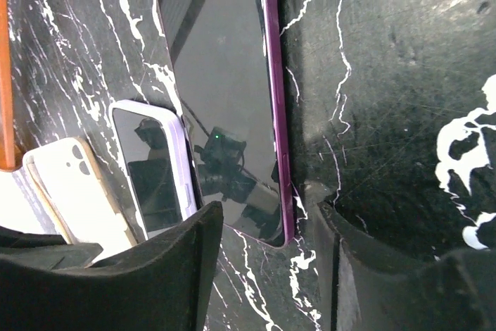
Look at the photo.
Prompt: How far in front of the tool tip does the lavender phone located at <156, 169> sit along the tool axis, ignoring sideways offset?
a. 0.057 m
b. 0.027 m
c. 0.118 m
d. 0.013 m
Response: a

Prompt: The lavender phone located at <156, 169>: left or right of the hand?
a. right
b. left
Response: b

